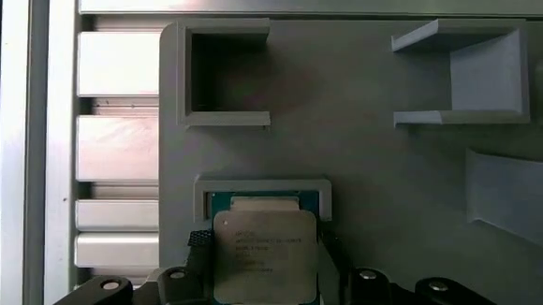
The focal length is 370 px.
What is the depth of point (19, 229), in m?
0.173
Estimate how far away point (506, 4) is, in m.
0.180
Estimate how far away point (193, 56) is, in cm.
13.7
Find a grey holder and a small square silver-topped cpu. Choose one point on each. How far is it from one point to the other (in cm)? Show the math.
Grey holder: pixel (485, 49), depth ≈ 14.7 cm
Small square silver-topped cpu: pixel (265, 264), depth ≈ 15.0 cm
Gap in the image plane ≈ 12.4 cm
Depth gap = 15.0 − 14.7 = 0.3 cm
Total distance = √(gap in the image plane² + depth gap²) = √(12.4² + 0.3²) = 12.4 cm
